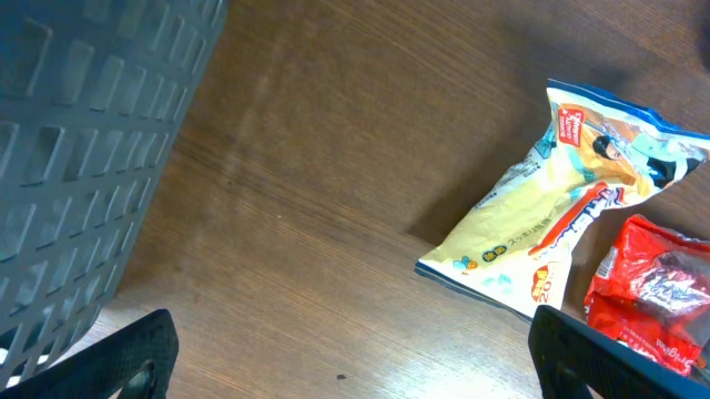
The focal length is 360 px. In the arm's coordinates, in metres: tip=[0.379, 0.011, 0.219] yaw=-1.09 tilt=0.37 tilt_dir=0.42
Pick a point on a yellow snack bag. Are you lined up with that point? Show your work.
Yellow snack bag: pixel (612, 154)
Where the gripper would land: (347, 216)
Offset right in the picture ≈ 0.173 m
Offset up in the picture ≈ 0.053 m
Picture right, in the arm's axes = (cos(yaw), sin(yaw)) = (cos(-1.09), sin(-1.09)) = (0.462, -0.887)
Picture up, in the arm's axes = (-sin(yaw), cos(yaw)) = (0.887, 0.462)
Move = offset right · picture right + offset up · picture up = 0.173 · (0.462, -0.887) + 0.053 · (0.887, 0.462) = (0.127, -0.129) m
Goal = tip + move = (0.379, 0.011) + (0.127, -0.129) = (0.506, -0.118) m
Distance to move = √(0.127² + (-0.129)²) = 0.181 m
Lined up (within 0.02 m)? 0.181 ≥ 0.02, so no
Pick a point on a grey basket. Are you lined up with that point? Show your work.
Grey basket: pixel (104, 59)
Where the gripper would land: (347, 216)
Offset right in the picture ≈ -0.109 m
Offset up in the picture ≈ 0.090 m
Picture right, in the arm's axes = (cos(yaw), sin(yaw)) = (cos(-1.09), sin(-1.09)) = (0.462, -0.887)
Picture up, in the arm's axes = (-sin(yaw), cos(yaw)) = (0.887, 0.462)
Move = offset right · picture right + offset up · picture up = -0.109 · (0.462, -0.887) + 0.090 · (0.887, 0.462) = (0.029, 0.138) m
Goal = tip + move = (0.379, 0.011) + (0.029, 0.138) = (0.408, 0.149) m
Distance to move = √(0.029² + 0.138²) = 0.141 m
Lined up (within 0.02 m)? 0.141 ≥ 0.02, so no
